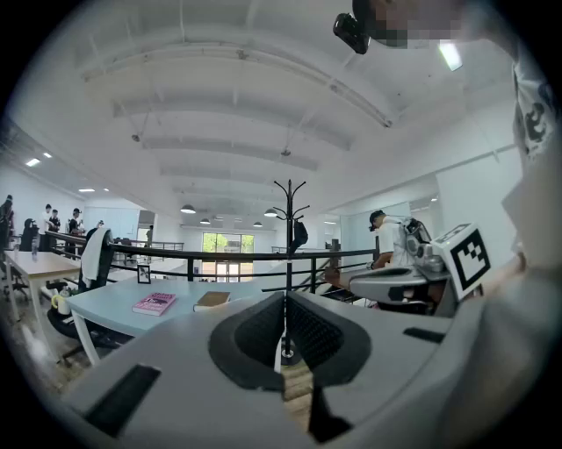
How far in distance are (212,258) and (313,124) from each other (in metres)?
3.176

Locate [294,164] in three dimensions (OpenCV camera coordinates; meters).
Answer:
(0.385, -1.925, 3.965)

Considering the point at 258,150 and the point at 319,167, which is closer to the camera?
the point at 258,150

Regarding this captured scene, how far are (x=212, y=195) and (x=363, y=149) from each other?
5.808m

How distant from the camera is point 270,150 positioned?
3530 millimetres

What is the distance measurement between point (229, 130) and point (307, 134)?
6.177 ft

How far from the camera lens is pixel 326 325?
62 millimetres

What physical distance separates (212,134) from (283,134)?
5.915 feet

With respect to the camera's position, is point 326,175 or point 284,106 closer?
point 284,106

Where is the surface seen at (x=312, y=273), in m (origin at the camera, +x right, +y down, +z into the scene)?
(0.379, 0.619, 1.610)

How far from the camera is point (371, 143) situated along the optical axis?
2465 mm

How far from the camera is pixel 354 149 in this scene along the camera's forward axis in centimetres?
293.7

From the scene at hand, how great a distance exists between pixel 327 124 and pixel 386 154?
56.69 inches

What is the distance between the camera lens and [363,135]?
259.4 centimetres

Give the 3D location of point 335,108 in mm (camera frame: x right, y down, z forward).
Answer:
(1052, -2307, 1994)

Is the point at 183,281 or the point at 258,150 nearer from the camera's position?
the point at 183,281

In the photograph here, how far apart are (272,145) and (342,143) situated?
72.52 inches

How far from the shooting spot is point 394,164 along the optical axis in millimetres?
2036

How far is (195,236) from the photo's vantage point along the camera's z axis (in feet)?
21.122

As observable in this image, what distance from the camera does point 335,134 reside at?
2703 millimetres

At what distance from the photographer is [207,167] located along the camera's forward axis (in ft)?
13.273

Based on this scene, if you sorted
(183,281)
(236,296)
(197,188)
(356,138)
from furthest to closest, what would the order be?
(197,188) > (356,138) > (183,281) > (236,296)

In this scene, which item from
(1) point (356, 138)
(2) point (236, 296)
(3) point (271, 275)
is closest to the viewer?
(2) point (236, 296)
